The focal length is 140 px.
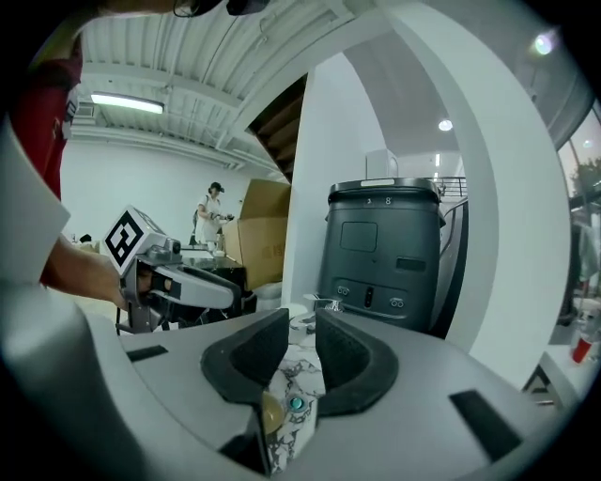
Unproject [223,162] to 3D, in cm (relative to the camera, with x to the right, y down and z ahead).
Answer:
(-185.9, -178.9, 281.2)

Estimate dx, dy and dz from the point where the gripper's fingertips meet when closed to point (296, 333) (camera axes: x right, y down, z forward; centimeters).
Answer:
(-1.1, 20.6, 24.0)

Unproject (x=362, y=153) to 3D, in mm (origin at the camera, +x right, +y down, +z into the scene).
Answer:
(733, -1040, 1502)

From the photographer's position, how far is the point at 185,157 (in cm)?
225.4

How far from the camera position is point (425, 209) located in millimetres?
448

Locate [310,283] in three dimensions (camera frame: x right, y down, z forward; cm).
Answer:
(5.1, 30.0, 92.9)

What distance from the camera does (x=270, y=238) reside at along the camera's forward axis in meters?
0.97

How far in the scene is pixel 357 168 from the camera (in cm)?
138.1

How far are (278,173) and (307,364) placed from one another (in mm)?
3852

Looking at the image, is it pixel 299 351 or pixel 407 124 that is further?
pixel 407 124

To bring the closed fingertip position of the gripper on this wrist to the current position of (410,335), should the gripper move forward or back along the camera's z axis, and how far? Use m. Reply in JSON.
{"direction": "back", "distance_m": 0.056}

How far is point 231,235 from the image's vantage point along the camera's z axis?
37.27 inches

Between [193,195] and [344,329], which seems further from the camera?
[193,195]

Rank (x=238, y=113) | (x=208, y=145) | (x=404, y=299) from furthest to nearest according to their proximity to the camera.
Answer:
(x=208, y=145)
(x=238, y=113)
(x=404, y=299)

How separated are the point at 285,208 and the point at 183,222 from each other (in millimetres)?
2745

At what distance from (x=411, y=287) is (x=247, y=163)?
364.9 cm

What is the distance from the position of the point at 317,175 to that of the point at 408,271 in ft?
2.56

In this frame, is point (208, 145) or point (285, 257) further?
point (208, 145)

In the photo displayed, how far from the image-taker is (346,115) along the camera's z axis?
3.927 ft

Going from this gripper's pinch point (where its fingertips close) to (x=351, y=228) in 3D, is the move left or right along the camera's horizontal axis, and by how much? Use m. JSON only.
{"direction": "right", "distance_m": 0.223}

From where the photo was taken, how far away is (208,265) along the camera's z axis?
715mm

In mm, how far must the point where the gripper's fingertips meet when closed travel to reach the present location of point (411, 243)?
560

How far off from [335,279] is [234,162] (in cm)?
341.3

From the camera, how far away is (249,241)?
86.3 cm

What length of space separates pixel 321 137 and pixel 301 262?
3.019ft

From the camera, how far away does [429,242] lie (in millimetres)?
440

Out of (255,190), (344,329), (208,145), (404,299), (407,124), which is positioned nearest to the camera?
(344,329)
